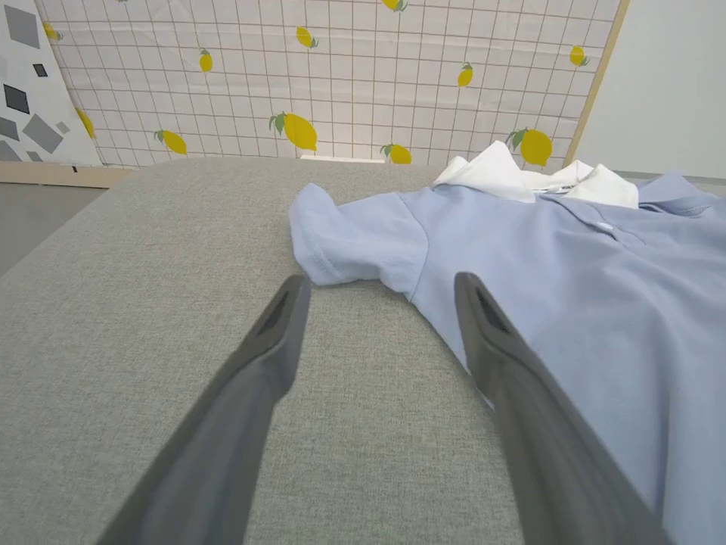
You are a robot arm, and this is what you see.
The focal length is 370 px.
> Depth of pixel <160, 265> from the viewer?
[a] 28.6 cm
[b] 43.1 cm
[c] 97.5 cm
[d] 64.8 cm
a
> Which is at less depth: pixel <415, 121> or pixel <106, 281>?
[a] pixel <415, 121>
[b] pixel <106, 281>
b
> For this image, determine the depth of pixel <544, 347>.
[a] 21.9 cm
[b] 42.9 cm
a
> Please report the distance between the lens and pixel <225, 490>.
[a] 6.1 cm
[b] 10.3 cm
a
